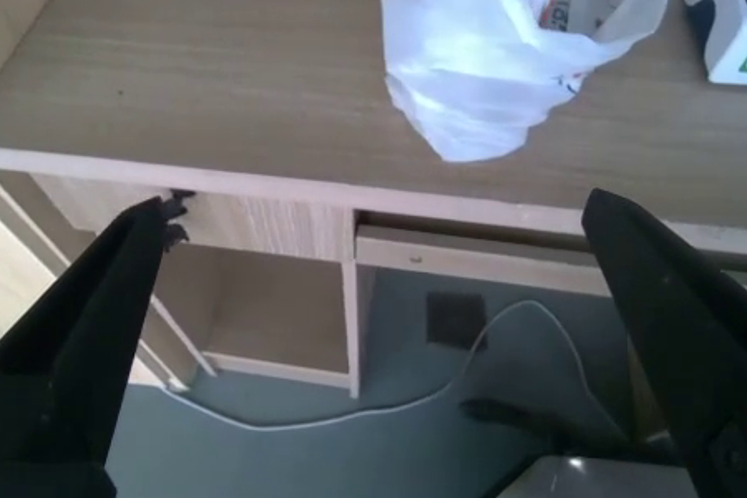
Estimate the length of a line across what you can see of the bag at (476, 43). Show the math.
Physical size ≈ 15.4 cm
Opposite edges: (384, 43), (633, 43)
Apparent size = 633 − 384 = 249 px
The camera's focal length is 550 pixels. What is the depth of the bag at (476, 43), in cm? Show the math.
Distance from the camera = focal length × physical size ÷ apparent size = 550 × 15.4 ÷ 249 = 34.0 cm
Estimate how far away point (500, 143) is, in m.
0.368
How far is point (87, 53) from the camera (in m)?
0.489
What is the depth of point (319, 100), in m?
0.444
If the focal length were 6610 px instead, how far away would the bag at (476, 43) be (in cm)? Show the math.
Distance from the camera = focal length × physical size ÷ apparent size = 6610 × 15.4 ÷ 249 = 408.8 cm
